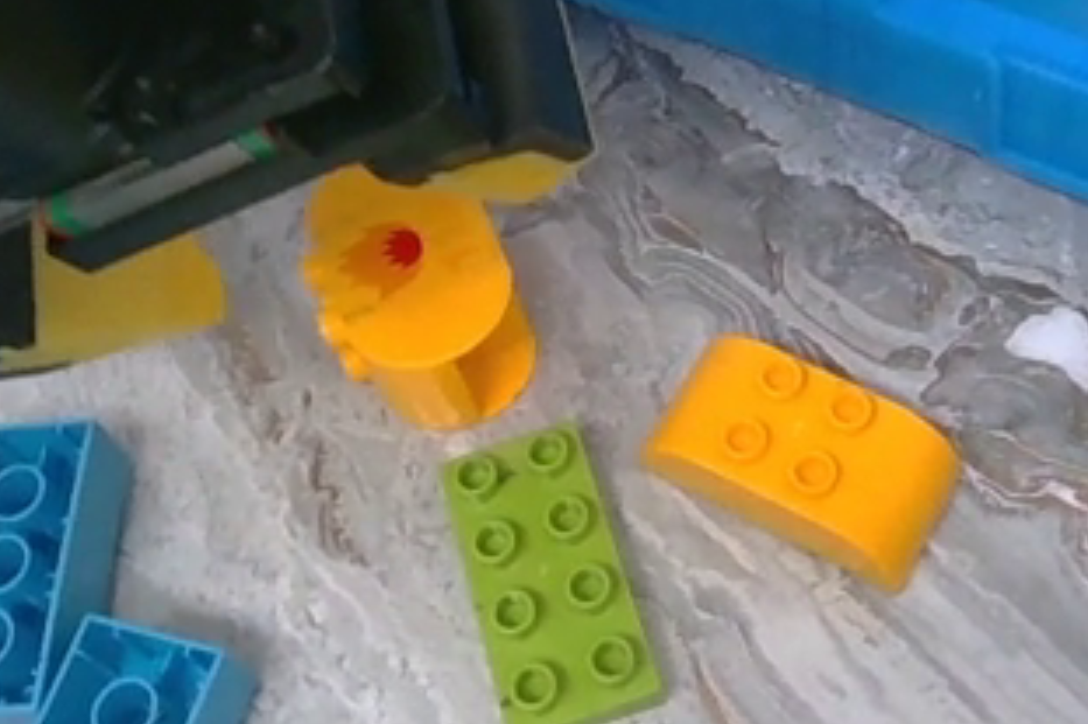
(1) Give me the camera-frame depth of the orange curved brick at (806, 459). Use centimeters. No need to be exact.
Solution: 28 cm
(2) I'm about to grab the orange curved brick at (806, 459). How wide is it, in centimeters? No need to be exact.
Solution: 3 cm
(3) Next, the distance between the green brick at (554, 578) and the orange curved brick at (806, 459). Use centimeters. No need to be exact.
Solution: 6 cm
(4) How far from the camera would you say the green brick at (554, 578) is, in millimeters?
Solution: 282 mm
